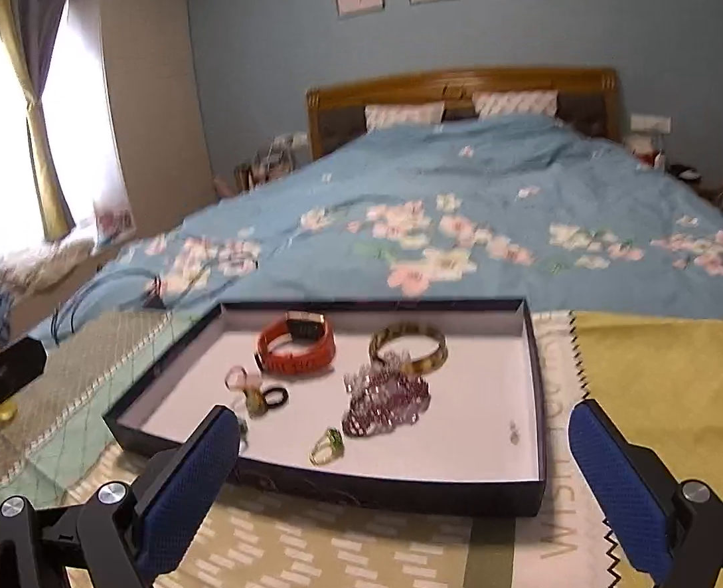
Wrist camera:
depth at the point at (x=127, y=474) - 24.2 cm.
closest between the point at (x=440, y=402) and the point at (x=199, y=206) - The point at (x=440, y=402).
the point at (x=671, y=404) depth from viewpoint - 21.1 cm.
